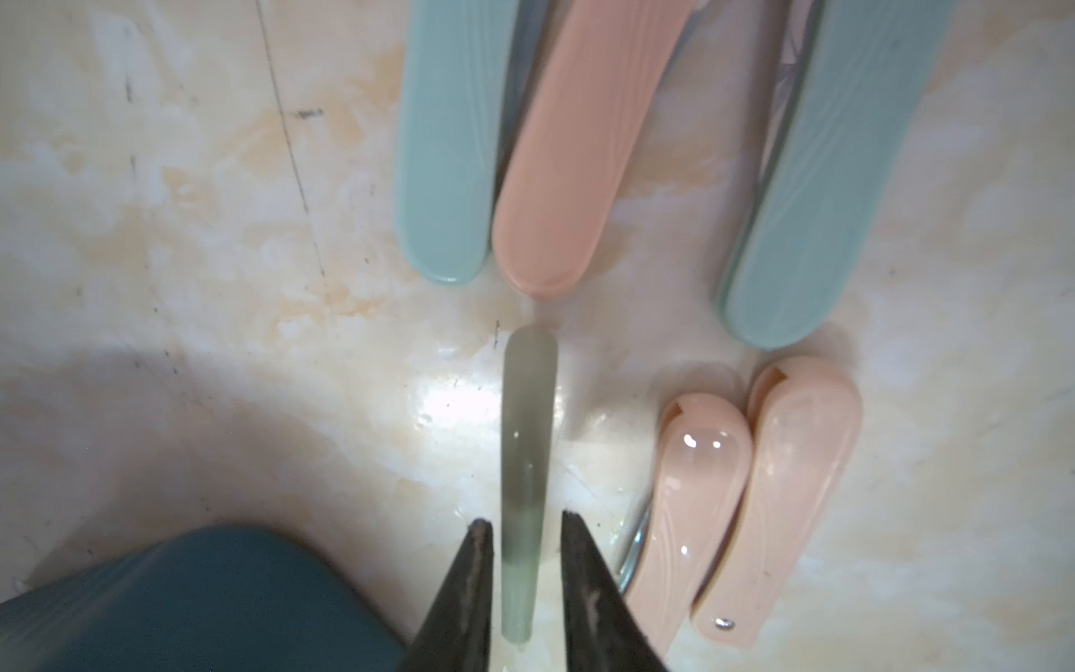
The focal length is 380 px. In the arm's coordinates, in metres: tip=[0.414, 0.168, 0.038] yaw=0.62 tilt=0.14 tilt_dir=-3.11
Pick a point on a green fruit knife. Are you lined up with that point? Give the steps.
Green fruit knife: at (527, 435)
Spot straight below the gripper: (536, 501)
Gap right in the picture ≈ -0.003 m
Gap up in the picture ≈ 0.020 m
Picture right, in the arm's axes = (cos(yaw), sin(yaw)) = (cos(0.62), sin(0.62)) = (0.814, 0.581)
Picture up, in the arm's axes = (-sin(yaw), cos(yaw)) = (-0.581, 0.814)
Move = gap right × picture right + gap up × picture up = -0.003 × (0.814, 0.581) + 0.020 × (-0.581, 0.814) = (-0.014, 0.015) m
Goal = tip + move = (0.414, 0.168) + (-0.014, 0.015) = (0.400, 0.183) m
Distance to move = √((-0.014)² + 0.015²) = 0.021 m
Lined up (within 0.02 m)? 0.021 ≥ 0.02, so no
